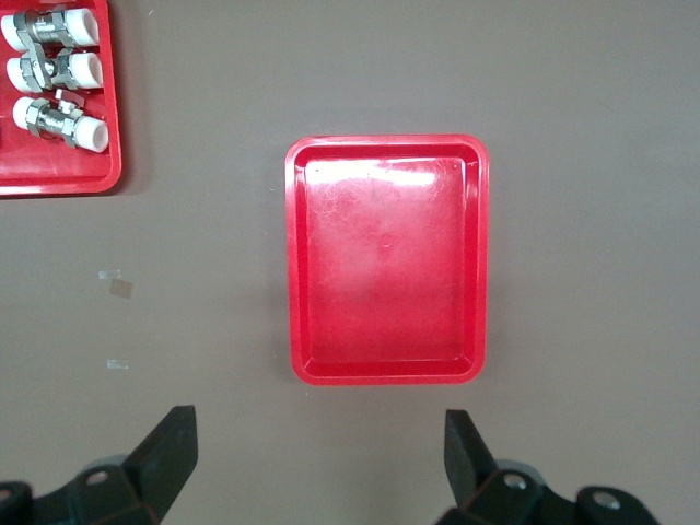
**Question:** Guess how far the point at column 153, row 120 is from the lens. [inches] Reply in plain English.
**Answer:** From the look of it, the point at column 153, row 120 is 22.3 inches from the camera.

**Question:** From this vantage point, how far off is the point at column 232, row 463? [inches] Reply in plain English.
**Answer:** In this image, the depth of the point at column 232, row 463 is roughly 24.6 inches.

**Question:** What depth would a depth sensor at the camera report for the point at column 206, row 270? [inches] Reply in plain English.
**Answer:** The point at column 206, row 270 sits 23.3 inches from the camera.

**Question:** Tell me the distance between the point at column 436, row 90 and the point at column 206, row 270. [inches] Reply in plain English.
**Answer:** In the real scene, the point at column 436, row 90 and the point at column 206, row 270 are separated by 15.7 inches, point to point.

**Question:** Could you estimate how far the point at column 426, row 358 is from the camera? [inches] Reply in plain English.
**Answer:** The camera is separated from the point at column 426, row 358 by 23.7 inches.

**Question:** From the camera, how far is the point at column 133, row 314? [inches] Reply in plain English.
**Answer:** Looking through the camera, the point at column 133, row 314 is about 23.6 inches away.

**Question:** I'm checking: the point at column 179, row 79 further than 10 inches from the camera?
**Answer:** Yes

